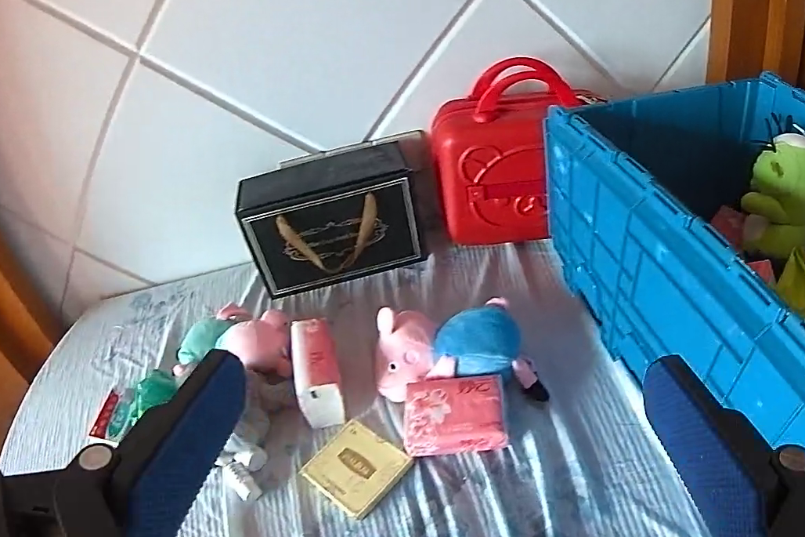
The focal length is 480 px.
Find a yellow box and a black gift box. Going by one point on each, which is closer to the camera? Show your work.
Yellow box: at (355, 467), depth ≈ 51.0 cm
Black gift box: at (332, 228), depth ≈ 73.1 cm
Depths: 51.0 < 73.1
Answer: yellow box
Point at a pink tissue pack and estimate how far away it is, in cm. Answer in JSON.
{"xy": [457, 416], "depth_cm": 50.7}
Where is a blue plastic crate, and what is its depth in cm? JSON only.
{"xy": [669, 283], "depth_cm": 37.2}
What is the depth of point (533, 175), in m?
0.730
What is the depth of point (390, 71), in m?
0.762
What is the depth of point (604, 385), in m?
0.573
